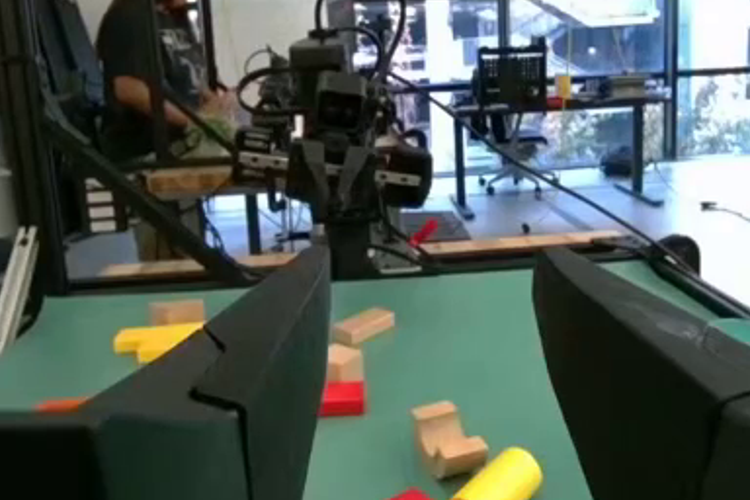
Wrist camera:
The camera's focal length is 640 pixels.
Input: If this photo were flipped horizontally, which side of the yellow bar @ x=500, y=489 would the red block @ x=344, y=393 appear on, right or left?
(1) left (2) right
Output: (2)
Input: To slide the yellow bar @ x=500, y=489 horizontally in the image until it touches the red block @ x=344, y=393, which way does the yellow bar @ x=500, y=489 move, right or left?
(1) left (2) right
Output: (1)
